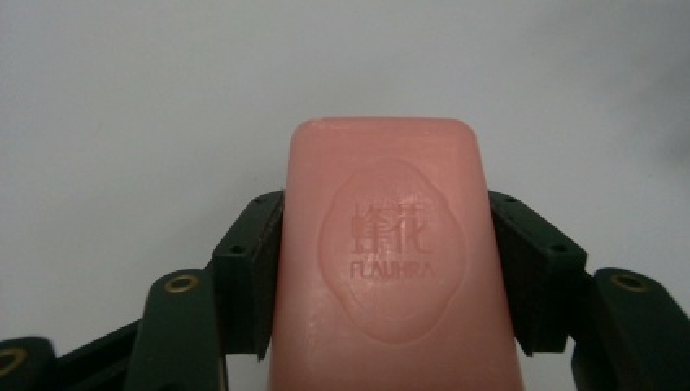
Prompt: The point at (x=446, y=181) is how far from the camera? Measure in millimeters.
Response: I'd estimate 75 mm.

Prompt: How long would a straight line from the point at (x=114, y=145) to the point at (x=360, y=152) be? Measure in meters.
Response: 0.134 m

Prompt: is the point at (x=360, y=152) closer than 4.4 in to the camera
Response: Yep

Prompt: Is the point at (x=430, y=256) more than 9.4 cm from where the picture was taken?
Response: Nope

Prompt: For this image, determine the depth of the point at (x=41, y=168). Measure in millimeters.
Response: That's 152 mm.

